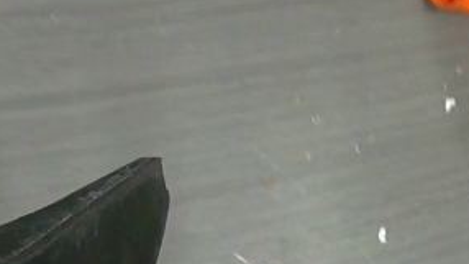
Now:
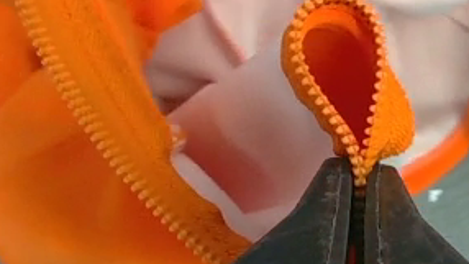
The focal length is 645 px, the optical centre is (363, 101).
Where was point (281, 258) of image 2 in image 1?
on the gripper
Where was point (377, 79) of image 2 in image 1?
moved
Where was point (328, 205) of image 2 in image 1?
on the gripper
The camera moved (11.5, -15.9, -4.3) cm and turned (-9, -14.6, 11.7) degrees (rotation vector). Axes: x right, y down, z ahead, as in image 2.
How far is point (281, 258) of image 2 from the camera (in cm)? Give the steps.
In image 1: it moves with the camera, so can't triangulate
Depth ≈ 8.7 cm
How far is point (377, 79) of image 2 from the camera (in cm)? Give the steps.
In image 1: it moved, so can't triangulate
Depth ≈ 13.8 cm
